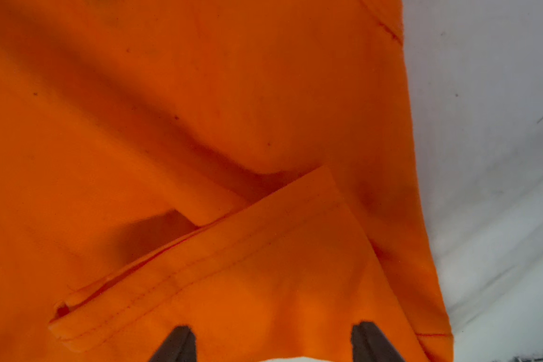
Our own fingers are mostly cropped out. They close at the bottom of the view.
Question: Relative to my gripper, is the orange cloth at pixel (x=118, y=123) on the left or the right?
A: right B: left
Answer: B

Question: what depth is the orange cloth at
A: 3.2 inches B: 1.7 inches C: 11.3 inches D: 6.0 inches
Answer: D

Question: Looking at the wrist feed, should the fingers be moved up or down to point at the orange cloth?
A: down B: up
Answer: B

